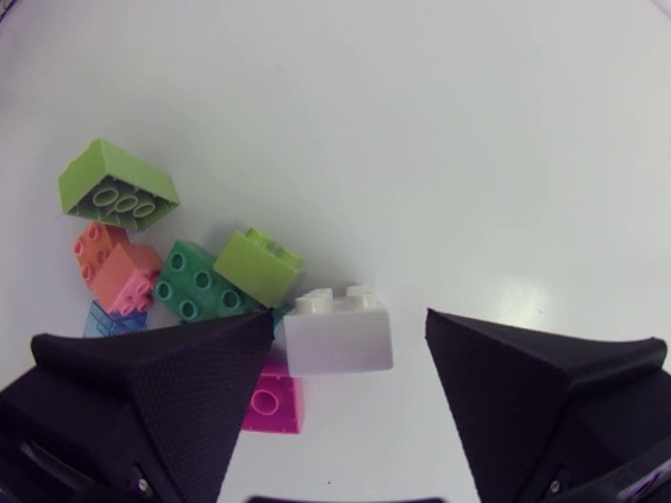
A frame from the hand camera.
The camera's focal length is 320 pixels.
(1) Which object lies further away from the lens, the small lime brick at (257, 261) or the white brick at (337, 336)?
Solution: The small lime brick sits farther back.
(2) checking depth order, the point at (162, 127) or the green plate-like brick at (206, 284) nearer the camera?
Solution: I'd say the green plate-like brick at (206, 284).
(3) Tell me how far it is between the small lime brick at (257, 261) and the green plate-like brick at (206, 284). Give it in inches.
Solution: Estimated: 1.3 inches.
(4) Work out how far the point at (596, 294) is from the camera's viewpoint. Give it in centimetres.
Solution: The camera is 14.5 centimetres from the point at (596, 294).
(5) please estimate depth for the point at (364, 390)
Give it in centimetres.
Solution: 14.9 centimetres.
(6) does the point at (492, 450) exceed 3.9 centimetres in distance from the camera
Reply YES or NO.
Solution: YES
